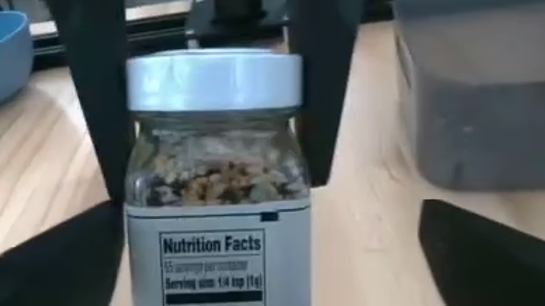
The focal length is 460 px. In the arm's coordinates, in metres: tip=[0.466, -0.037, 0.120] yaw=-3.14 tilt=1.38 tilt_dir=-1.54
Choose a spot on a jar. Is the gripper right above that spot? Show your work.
Jar: at (215, 236)
Going straight down, the gripper lands at: (274, 220)
Offset right in the picture ≈ -0.012 m
Offset up in the picture ≈ -0.014 m
Picture right, in the arm's axes = (cos(yaw), sin(yaw)) = (cos(-3.14), sin(-3.14)) = (-1.000, -0.002)
Picture up, in the arm's axes = (-sin(yaw), cos(yaw)) = (0.002, -1.000)
Move = offset right · picture right + offset up · picture up = -0.012 · (-1.000, -0.002) + (-0.014) · (0.002, -1.000) = (0.012, 0.014) m
New position = tip + move = (0.466, -0.037) + (0.012, 0.014) = (0.478, -0.023) m
Distance to move = √(0.012² + 0.014²) = 0.018 m
Lined up (within 0.02 m)? 0.018 < 0.02, so yes
